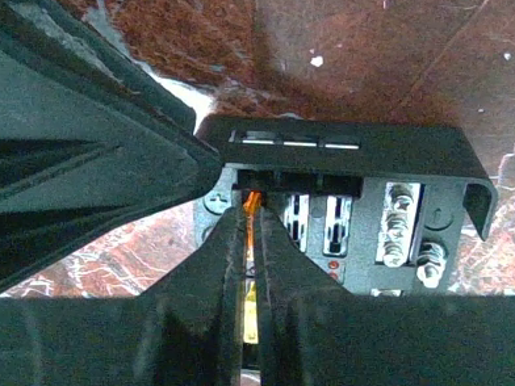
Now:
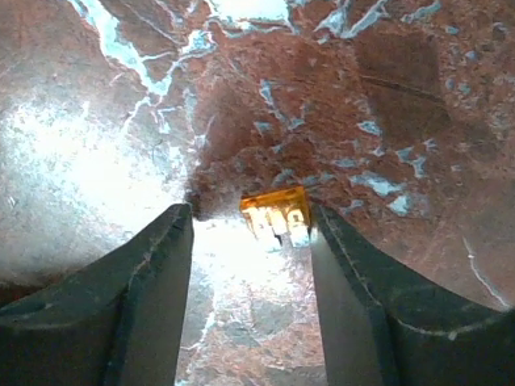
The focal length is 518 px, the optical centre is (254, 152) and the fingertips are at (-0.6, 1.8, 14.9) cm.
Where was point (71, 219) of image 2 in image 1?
[447, 31]
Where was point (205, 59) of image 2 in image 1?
out of view
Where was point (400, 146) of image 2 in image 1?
out of view
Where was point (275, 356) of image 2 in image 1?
out of view
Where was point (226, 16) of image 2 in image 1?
out of view
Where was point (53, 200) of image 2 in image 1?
[436, 6]
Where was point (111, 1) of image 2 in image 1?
out of view
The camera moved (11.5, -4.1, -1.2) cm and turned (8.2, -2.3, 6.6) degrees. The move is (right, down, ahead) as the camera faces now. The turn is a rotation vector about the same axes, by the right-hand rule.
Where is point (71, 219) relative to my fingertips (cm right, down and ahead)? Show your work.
Match in image 1: (447, 31)
Lens distortion: small
Without the rotation = (447, 31) rotated by (-8.2, 2.3, -6.6) degrees = (455, 84)
Disparity in x = 455 - 71 = 384 px
Pixels from centre = 455 - 254 = 201 px
Depth = (focal length * move right - pixels from centre * move ahead) / disparity = (518 * 11.5 - 201 * (-1.2)) / 384 = (5957 - (-241.2)) / 384 = 6198.2 / 384 = 16.1 cm
Right of the camera = (x - centre x) * depth / focal length = (71 - 254) * 16.1 / 518 = -5.7 cm
Down from the camera = (y - centre y) * depth / focal length = (219 - 152) * 16.1 / 518 = 2.1 cm
From the fingertips = (right, down, depth) - fingertips = (-5.7, 2.1, 16.1) - (-0.6, 1.8, 14.9) = (-5.1, 0.3, 1.2) cm
Is that point where the fingertips would close? no
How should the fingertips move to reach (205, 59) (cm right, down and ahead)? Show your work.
Match in image 1: out of view, so can't triangulate
Estimated depth ≈ 13.8 cm
Right of the camera = (x - centre x) * depth / focal length = (205 - 254) * 13.8 / 518 = -1.3 cm
Down from the camera = (y - centre y) * depth / focal length = (59 - 152) * 13.8 / 518 = -2.5 cm
From the fingertips = (right, down, depth) - fingertips = (-1.3, -2.5, 13.8) - (-0.6, 1.8, 14.9) = (-0.7, -4.3, -1.1) cm
Is that point where the fingertips would close? no
